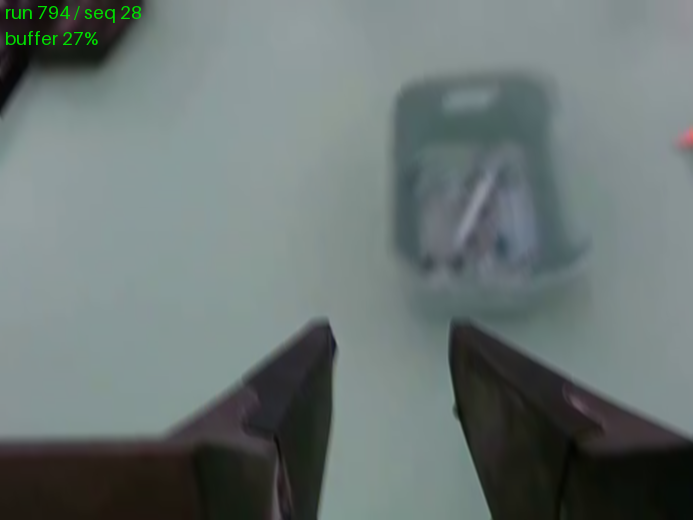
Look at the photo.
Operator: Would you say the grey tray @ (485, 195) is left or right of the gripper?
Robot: Right
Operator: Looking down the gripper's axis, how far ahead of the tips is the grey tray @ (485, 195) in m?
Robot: Approx. 0.205 meters
